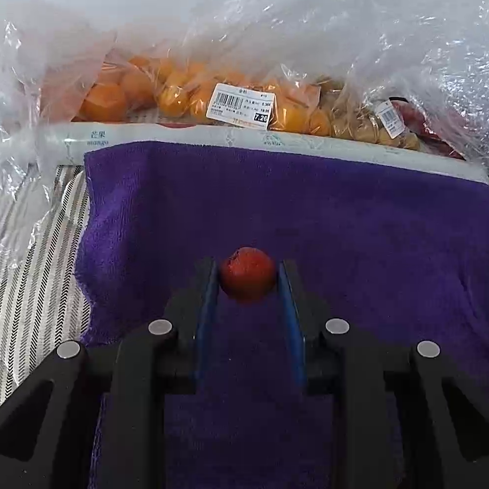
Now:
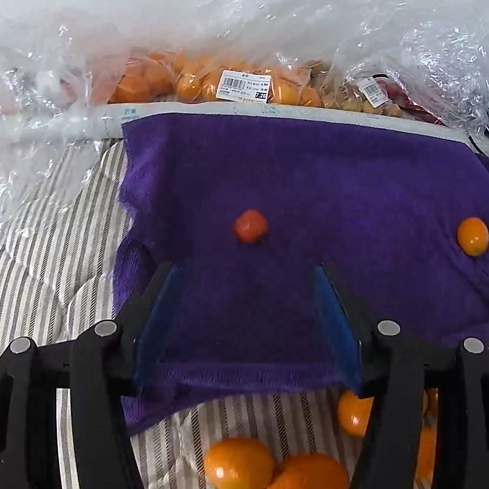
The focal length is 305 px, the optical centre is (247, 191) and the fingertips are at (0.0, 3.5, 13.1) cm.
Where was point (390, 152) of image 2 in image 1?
[410, 195]
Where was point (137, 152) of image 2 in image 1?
[104, 193]
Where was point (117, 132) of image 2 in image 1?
[81, 161]
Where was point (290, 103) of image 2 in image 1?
[296, 130]
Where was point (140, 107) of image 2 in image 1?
[111, 129]
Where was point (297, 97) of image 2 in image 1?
[304, 121]
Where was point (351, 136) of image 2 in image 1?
[366, 176]
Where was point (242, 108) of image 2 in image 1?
[238, 136]
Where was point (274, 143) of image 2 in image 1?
[275, 182]
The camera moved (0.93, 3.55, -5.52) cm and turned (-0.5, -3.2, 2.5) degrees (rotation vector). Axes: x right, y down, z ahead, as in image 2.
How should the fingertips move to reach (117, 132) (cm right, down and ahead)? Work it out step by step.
In image 1: (81, 161)
Lens distortion: too large to triangulate
Depth by eye ≈ 26.9 cm
Right of the camera ≈ -12.4 cm
Down from the camera ≈ -5.7 cm
Offset = (right, down, depth) - fingertips = (-12.4, -5.7, 26.9) - (0.0, 3.5, 13.1) = (-12.4, -9.2, 13.8) cm
Between the fingers? no
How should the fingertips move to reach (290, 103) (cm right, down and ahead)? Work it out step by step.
In image 1: (296, 130)
Lens distortion: small
Without the rotation = (296, 130) rotated by (0.5, 3.2, -2.5) degrees = (311, 124)
Shift in x = 311 - 290 = 21 px
Pixels from centre = 311 - 247 = 64 px
Depth = (focal length * move right - pixels from centre * move ahead) / shift = (305 * 0.93 - 64 * (-5.52)) / 21 = (283.65 - (-353.28)) / 21 = 636.93 / 21 = 30.3 cm
Right of the camera ≈ 4.5 cm
Down from the camera ≈ -9.1 cm
Offset = (right, down, depth) - fingertips = (4.5, -9.1, 30.3) - (0.0, 3.5, 13.1) = (4.5, -12.6, 17.2) cm
Between the fingers? no
